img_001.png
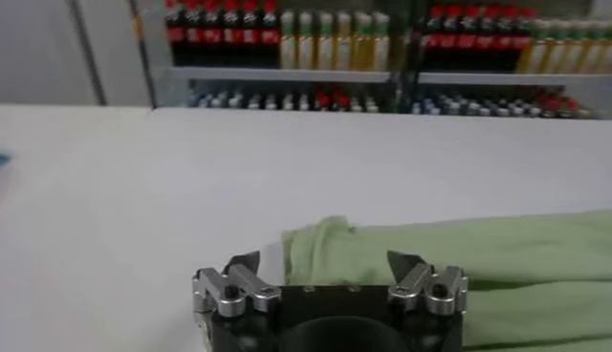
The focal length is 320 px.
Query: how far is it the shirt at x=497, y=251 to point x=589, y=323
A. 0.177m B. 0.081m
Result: B
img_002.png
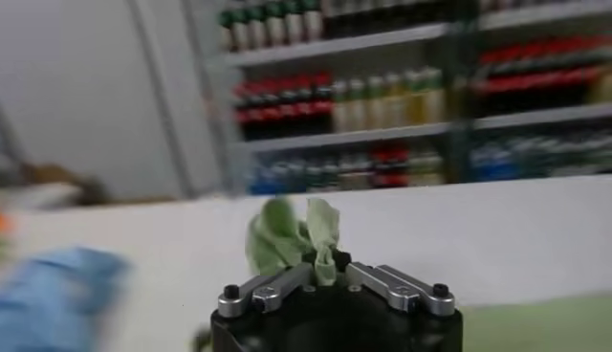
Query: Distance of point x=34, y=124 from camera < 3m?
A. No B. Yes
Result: B
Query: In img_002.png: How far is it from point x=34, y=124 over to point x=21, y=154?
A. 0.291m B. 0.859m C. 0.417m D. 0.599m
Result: A
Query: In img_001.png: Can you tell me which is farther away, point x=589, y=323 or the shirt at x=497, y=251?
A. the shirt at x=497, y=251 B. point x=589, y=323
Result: A
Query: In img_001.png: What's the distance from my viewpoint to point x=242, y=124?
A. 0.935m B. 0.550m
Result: B
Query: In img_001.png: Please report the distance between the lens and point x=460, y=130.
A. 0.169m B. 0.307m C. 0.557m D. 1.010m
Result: C
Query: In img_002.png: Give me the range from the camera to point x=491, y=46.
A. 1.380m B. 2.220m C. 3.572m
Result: A
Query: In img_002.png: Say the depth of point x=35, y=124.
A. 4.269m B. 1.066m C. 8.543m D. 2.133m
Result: D
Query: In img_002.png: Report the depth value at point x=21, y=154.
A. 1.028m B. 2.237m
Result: B
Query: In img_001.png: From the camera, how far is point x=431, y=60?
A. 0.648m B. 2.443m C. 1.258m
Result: C
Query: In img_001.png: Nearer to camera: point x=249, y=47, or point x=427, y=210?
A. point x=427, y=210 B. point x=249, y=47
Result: A
